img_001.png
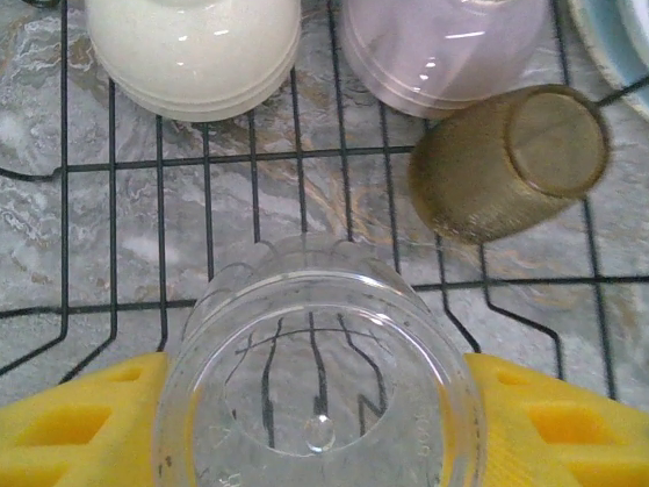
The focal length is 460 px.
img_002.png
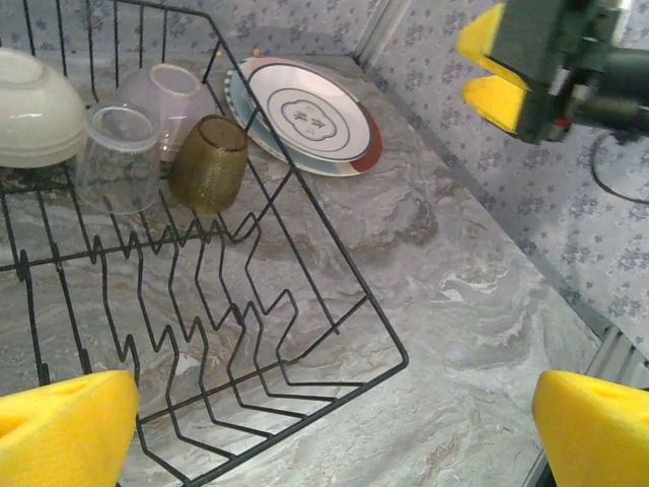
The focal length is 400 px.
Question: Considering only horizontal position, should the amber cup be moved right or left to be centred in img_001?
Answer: left

